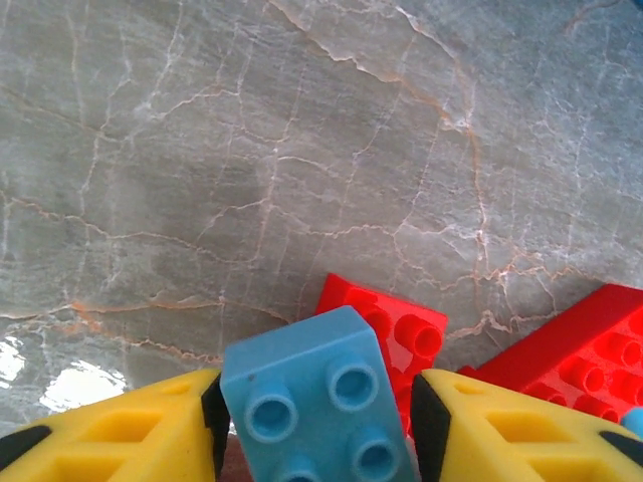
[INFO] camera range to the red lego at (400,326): 10.6 centimeters.
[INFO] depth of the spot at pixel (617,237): 14.8 centimeters.
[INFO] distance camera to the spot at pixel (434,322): 11.0 centimeters.
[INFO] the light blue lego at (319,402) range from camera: 7.6 centimeters.
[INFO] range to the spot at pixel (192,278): 10.9 centimeters.
